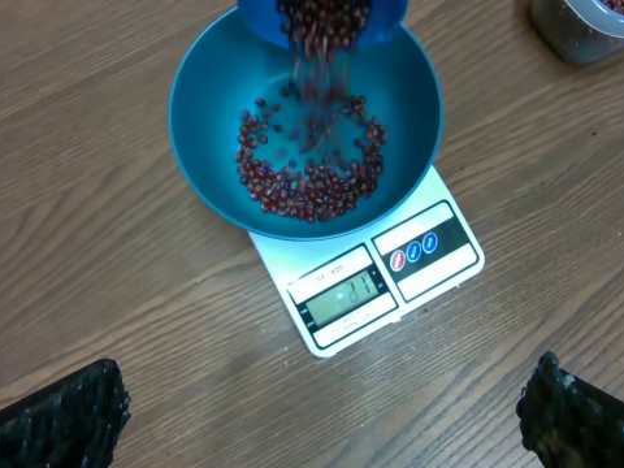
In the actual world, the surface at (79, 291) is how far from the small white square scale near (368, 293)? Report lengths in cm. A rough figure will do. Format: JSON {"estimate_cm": 23}
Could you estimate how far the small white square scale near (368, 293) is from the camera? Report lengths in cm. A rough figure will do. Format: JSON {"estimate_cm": 32}
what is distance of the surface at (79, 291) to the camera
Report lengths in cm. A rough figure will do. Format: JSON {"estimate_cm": 34}
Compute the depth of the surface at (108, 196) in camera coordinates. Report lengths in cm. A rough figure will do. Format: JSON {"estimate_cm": 36}
